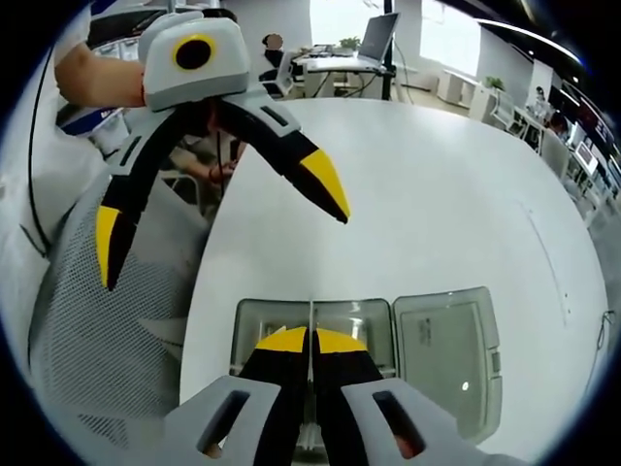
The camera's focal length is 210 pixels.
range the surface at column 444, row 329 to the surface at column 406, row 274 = 0.08 meters.
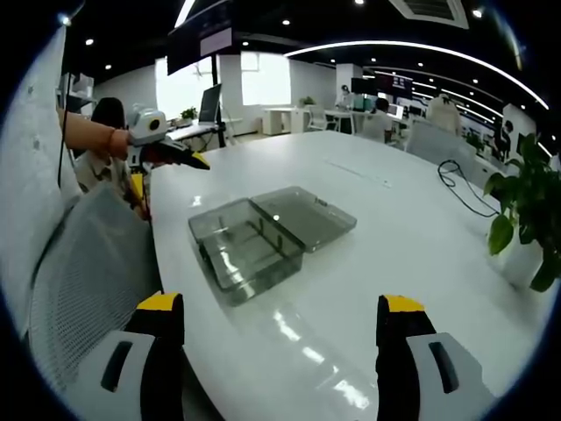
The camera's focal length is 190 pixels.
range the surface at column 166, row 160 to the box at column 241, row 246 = 0.24 meters.
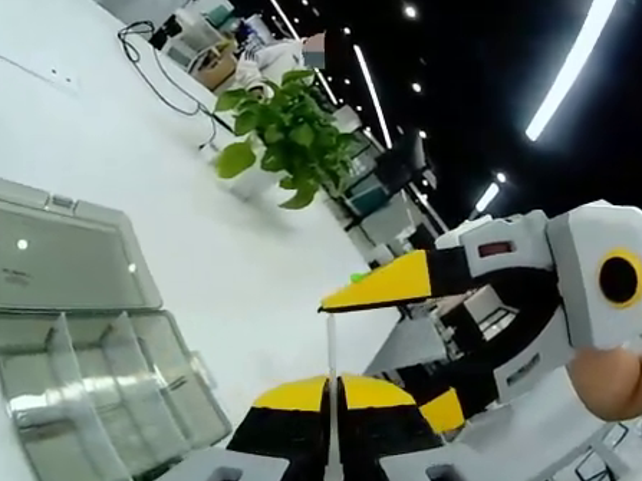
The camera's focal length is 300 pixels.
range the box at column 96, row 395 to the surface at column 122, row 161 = 0.32 meters.
